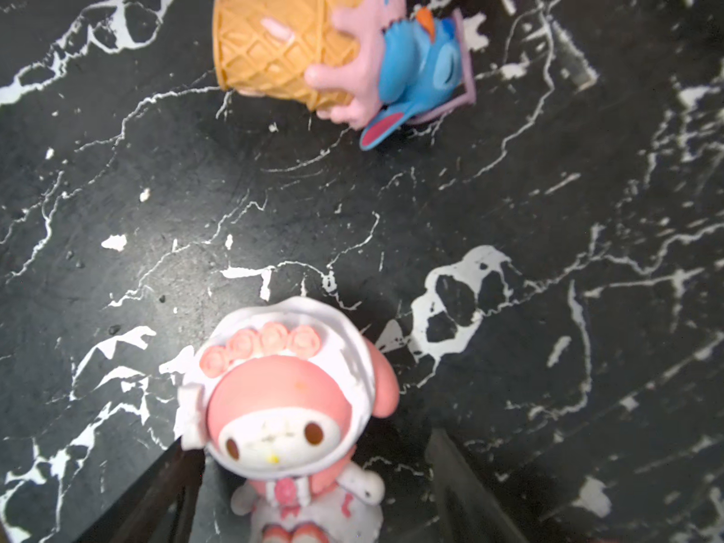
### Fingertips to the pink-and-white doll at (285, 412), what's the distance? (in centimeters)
around 3.2cm

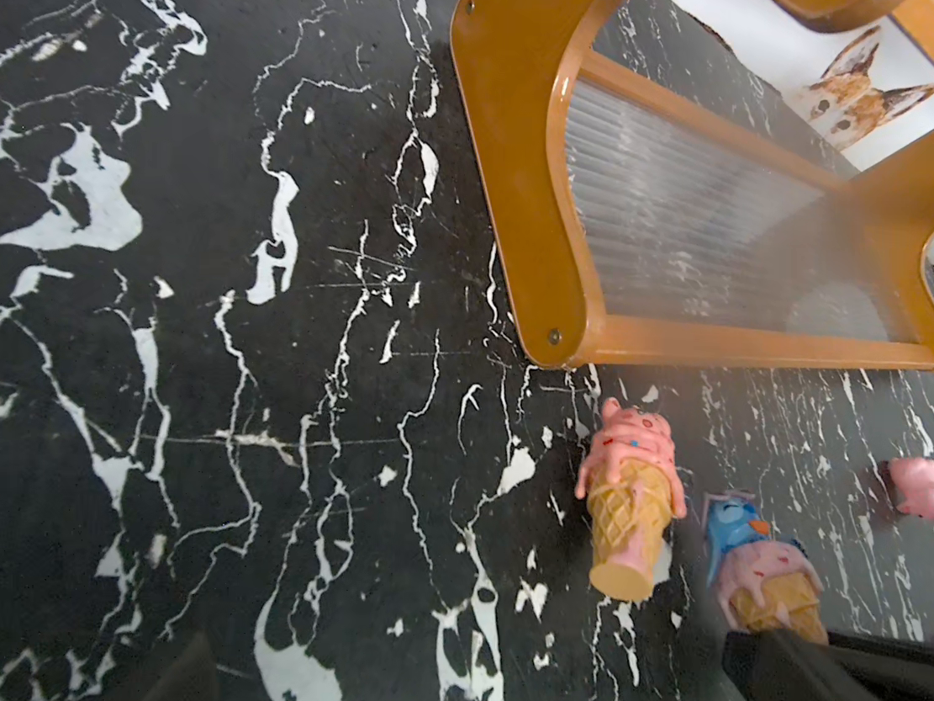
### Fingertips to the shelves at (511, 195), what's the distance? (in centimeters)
around 19.2cm

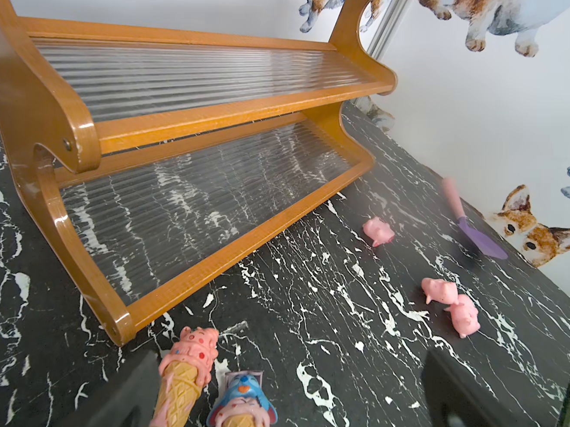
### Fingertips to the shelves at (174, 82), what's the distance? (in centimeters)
around 22.1cm

